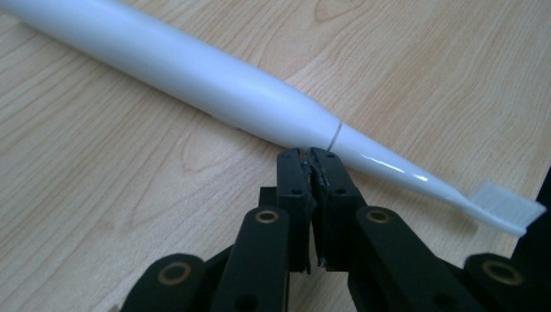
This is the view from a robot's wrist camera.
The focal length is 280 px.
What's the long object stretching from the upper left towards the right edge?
It's a white electric toothbrush.

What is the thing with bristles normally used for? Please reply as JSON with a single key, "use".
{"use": "cleaning teeth"}

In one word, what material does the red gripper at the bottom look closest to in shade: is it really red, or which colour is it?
Black

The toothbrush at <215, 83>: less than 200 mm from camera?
yes

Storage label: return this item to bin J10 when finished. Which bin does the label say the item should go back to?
Bin J10

